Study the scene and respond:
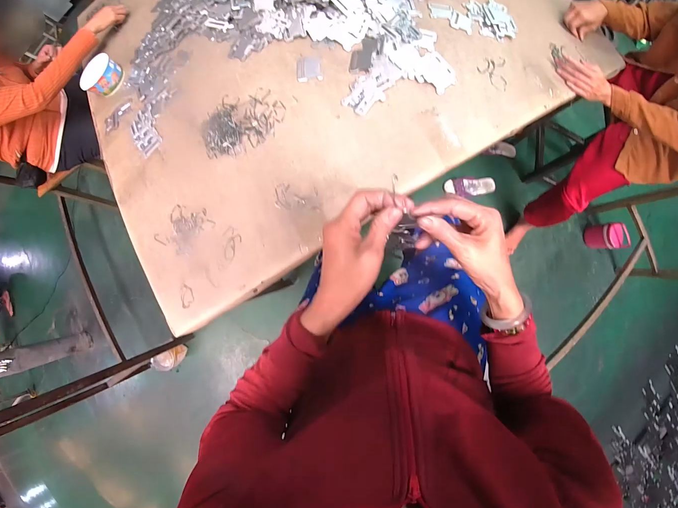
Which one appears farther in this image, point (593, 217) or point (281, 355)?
point (593, 217)

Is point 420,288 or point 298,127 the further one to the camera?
point 420,288

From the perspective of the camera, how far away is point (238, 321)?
1.241 metres

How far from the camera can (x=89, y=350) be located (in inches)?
51.45

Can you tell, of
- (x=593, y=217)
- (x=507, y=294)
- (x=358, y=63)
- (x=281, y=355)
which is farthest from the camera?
(x=593, y=217)

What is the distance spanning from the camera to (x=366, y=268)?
0.907ft

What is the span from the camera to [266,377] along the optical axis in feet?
1.046

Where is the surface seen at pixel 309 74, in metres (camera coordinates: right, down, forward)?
(-0.043, -0.304, 0.452)

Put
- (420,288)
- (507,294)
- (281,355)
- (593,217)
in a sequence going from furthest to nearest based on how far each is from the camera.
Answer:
(593,217) > (420,288) > (281,355) > (507,294)

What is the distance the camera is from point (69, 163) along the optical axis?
631mm

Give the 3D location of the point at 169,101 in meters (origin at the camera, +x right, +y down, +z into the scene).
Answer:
(-0.320, -0.303, 0.477)

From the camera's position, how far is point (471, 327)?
1.503ft

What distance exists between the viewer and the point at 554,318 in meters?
1.167

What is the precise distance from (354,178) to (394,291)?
0.726 feet

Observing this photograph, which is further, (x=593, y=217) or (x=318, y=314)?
(x=593, y=217)

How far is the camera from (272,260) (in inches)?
17.85

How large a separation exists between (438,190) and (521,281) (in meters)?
0.538

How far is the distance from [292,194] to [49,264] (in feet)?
6.849

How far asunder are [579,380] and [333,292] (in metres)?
1.755

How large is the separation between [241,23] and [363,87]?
0.295 m

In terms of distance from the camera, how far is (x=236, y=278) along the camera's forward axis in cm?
45.7

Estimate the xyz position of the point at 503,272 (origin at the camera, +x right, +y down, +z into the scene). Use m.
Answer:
(0.166, 0.017, 0.277)

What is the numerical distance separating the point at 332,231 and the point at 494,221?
0.510ft
